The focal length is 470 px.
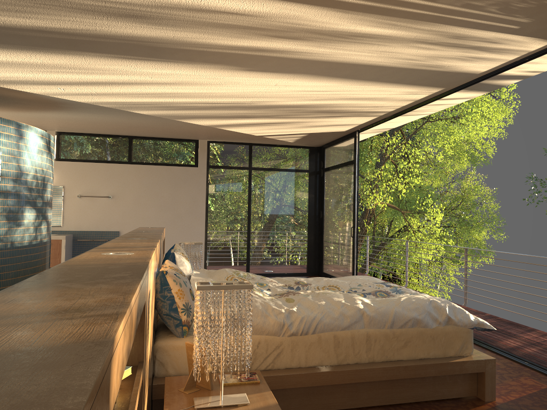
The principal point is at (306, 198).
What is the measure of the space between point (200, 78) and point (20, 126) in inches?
46.9

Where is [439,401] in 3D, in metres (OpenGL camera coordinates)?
(0.84, -1.29, -2.99)

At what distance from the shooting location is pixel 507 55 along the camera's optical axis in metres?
3.70

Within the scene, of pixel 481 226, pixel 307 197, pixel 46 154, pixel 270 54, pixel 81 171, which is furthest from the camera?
pixel 481 226

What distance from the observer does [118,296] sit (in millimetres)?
1081

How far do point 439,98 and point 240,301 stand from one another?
3.95m

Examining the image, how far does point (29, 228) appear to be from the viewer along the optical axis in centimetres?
316

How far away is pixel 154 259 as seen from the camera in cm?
231

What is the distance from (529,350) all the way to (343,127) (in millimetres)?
3776

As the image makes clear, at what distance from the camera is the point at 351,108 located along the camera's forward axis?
5.23 meters

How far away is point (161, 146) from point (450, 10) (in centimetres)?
673

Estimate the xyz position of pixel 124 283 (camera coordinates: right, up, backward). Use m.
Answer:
(-0.49, -0.23, -1.27)

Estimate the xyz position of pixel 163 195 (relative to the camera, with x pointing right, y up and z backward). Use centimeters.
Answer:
(-250, 4, -825)

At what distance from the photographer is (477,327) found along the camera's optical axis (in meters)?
3.11

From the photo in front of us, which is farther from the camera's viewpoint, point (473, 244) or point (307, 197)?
point (473, 244)

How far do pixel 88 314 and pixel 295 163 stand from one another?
820cm

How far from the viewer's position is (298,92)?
4045 millimetres

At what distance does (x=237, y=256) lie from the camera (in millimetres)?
8677

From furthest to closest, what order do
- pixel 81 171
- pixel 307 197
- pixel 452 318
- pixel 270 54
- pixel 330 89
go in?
1. pixel 307 197
2. pixel 81 171
3. pixel 330 89
4. pixel 452 318
5. pixel 270 54

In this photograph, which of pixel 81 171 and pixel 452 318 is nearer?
pixel 452 318

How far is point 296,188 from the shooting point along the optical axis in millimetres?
9019

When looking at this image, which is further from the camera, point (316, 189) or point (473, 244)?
point (473, 244)

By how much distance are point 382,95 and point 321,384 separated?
294cm
